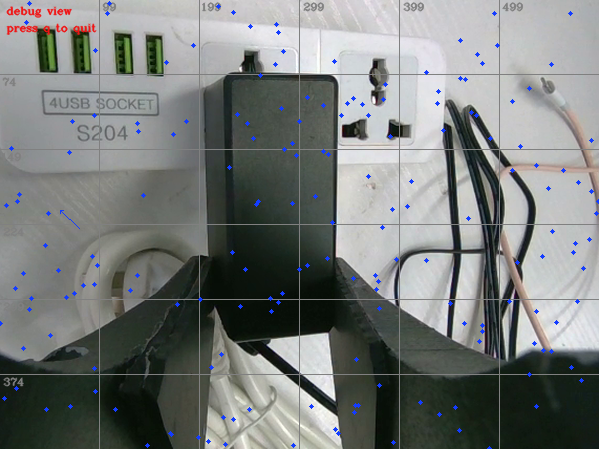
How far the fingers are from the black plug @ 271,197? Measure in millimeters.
~31 millimetres
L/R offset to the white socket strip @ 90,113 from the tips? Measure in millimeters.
Left: 67 millimetres
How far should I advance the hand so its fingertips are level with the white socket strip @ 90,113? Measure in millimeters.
~44 millimetres
